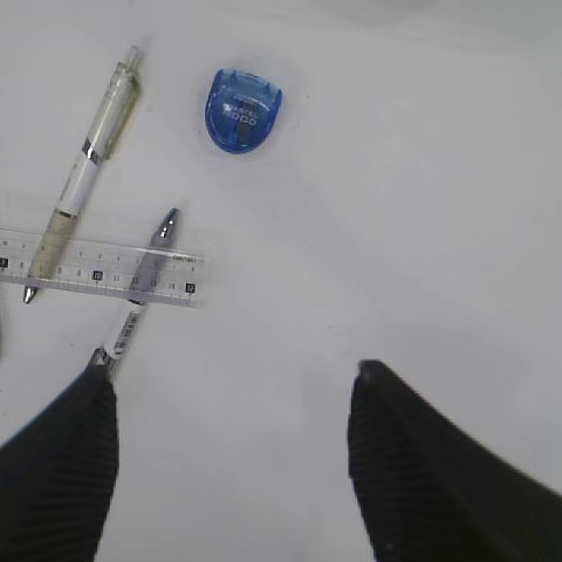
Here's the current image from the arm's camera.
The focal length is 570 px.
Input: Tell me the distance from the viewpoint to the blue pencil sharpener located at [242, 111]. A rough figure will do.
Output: About 29 centimeters.
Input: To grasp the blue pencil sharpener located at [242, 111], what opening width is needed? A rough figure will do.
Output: About 4 centimeters.
